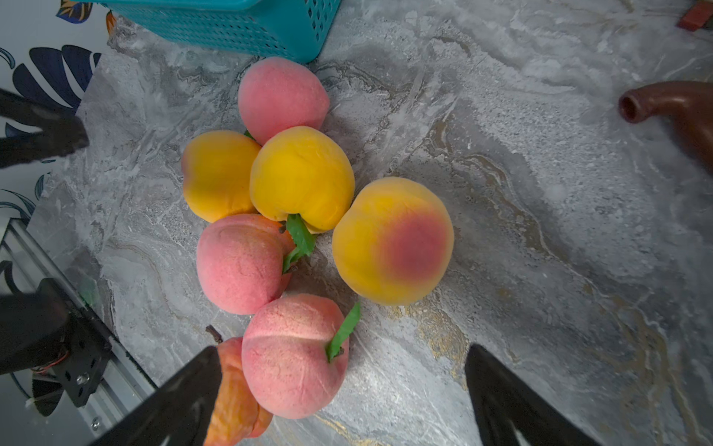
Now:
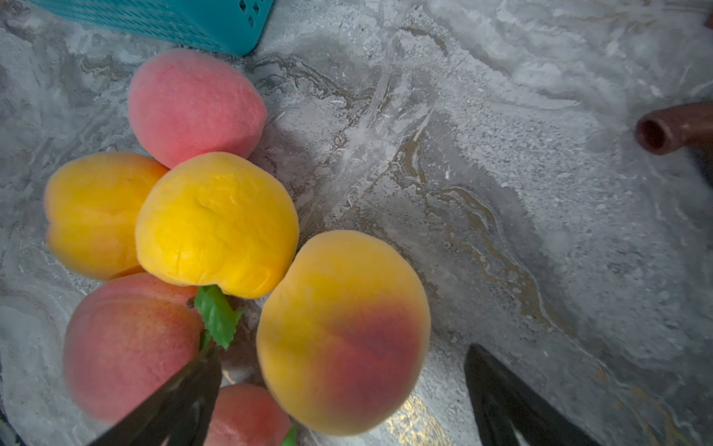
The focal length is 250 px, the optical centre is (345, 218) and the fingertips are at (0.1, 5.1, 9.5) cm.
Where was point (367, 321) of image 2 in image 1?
[412, 221]
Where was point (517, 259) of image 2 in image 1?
[523, 206]
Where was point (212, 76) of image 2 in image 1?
[298, 74]
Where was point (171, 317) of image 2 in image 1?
[267, 239]
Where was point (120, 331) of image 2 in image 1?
[238, 242]
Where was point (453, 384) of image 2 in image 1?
[472, 300]
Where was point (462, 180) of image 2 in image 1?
[480, 149]
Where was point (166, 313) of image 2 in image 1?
[263, 237]
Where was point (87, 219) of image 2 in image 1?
[212, 173]
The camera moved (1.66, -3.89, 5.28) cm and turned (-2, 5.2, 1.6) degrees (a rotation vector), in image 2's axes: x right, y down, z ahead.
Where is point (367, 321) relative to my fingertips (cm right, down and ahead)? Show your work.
Match in image 1: (412, 221)
Lens distortion: small
With the camera's turn undone = (412, 221) rotated by (2, -5.2, -1.6) degrees = (388, 211)
Parallax in y = 211 - 321 = -110 px
Pixels from centre = 211 - 218 = -7 px
Depth = (focal length * move down - pixels from centre * move ahead) / parallax = (250 * (-3.89) - (-7) * 5.28) / (-110) = (-972.5 - (-36.96)) / (-110) = -935.54 / (-110) = 8.5 cm
Right of the camera: about 0.8 cm
Down from the camera: about 3.3 cm
From the fingertips = (right, down, depth) - fingertips = (0.8, 3.3, 8.5) - (0.1, 5.1, 9.5) = (0.7, -1.8, -1.0) cm
Between the fingers? no
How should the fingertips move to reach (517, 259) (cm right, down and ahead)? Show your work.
Match in image 1: (523, 206)
Lens distortion: small
With the camera's turn undone = (523, 206) rotated by (2, -5.2, -1.6) degrees = (491, 194)
Parallax in y = 194 - 259 = -65 px
Pixels from centre = 194 - 218 = -24 px
Depth = (focal length * move down - pixels from centre * move ahead) / parallax = (250 * (-3.89) - (-24) * 5.28) / (-65) = (-972.5 - (-126.72)) / (-65) = -845.78 / (-65) = 13.0 cm
Right of the camera = (x - centre x) * depth / focal length = (517 - 345) * 13.0 / 250 = 8.9 cm
Down from the camera = (y - centre y) * depth / focal length = (259 - 218) * 13.0 / 250 = 2.1 cm
From the fingertips = (right, down, depth) - fingertips = (8.9, 2.1, 13.0) - (0.1, 5.1, 9.5) = (8.8, -3.0, 3.5) cm
Between the fingers? no
